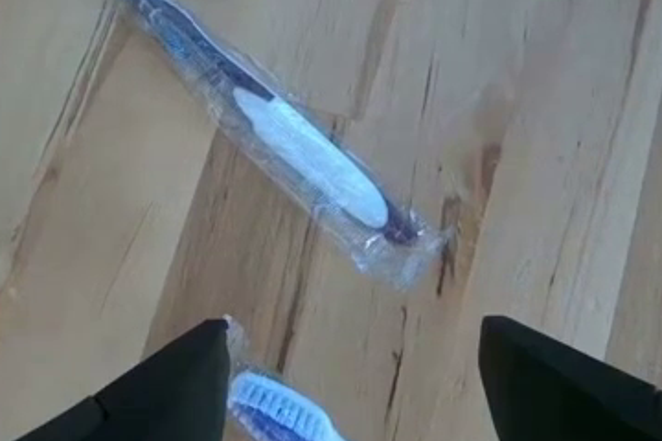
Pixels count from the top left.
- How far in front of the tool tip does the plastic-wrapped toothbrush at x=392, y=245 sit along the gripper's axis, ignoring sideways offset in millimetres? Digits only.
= 71
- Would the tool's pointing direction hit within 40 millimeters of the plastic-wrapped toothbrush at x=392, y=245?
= Yes.
